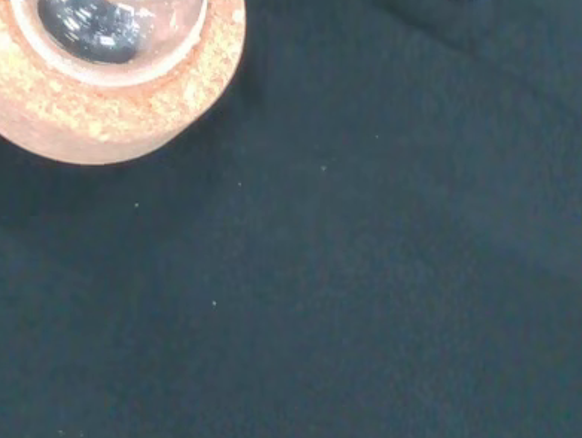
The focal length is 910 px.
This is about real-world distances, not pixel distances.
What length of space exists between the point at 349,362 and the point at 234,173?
6.9cm

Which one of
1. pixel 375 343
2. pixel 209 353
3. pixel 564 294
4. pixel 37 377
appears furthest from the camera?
pixel 564 294

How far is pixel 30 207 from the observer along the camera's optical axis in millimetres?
252

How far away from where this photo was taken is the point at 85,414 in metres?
0.249

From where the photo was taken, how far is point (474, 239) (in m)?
0.311

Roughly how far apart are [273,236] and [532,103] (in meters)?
0.117

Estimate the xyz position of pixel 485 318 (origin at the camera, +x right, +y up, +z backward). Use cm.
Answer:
(6.6, -3.3, -30.8)

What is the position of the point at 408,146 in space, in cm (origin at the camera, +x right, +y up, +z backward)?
(4.0, 2.4, -30.6)

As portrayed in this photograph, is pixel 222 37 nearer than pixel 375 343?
Yes

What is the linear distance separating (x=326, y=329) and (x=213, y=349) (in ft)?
0.123

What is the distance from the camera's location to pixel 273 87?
289mm

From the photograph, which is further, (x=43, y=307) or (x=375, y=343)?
(x=375, y=343)

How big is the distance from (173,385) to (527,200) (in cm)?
14.4

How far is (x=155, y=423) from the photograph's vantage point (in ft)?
0.840

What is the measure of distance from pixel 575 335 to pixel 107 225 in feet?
0.555

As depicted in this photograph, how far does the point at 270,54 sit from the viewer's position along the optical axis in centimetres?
29.0

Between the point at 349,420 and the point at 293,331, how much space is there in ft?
0.106

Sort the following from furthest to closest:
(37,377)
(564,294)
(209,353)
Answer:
(564,294) > (209,353) > (37,377)

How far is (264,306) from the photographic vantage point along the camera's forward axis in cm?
27.5

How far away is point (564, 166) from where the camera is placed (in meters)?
0.333

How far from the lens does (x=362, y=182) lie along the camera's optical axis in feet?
0.973

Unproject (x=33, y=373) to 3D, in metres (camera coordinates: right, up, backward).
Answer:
(-0.068, -0.041, -0.245)

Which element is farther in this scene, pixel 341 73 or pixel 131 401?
pixel 341 73
